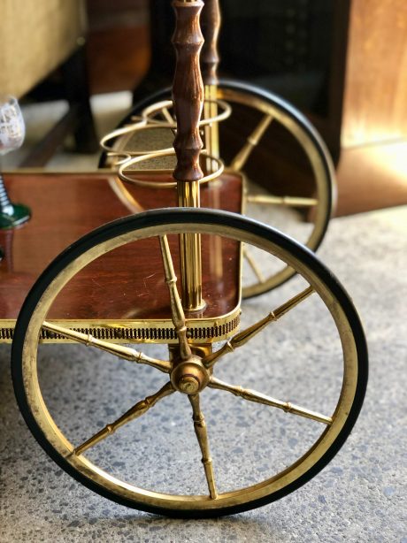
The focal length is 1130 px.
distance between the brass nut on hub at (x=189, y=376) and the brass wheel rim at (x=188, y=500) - 4.3 inches.
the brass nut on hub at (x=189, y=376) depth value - 35.2 inches.
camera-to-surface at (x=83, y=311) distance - 36.7 inches.
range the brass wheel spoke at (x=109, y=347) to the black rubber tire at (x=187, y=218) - 5.2 inches.
